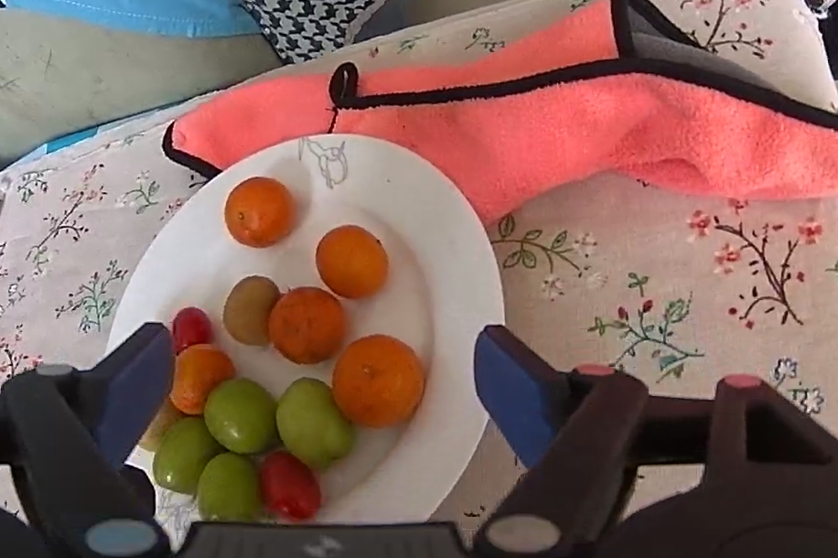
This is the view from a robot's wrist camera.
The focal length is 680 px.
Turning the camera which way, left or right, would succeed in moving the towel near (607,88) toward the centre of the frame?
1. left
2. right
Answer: 2
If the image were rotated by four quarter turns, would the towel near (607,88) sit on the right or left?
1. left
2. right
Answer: 2
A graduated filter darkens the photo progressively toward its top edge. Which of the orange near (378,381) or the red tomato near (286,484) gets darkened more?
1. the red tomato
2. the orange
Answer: 2
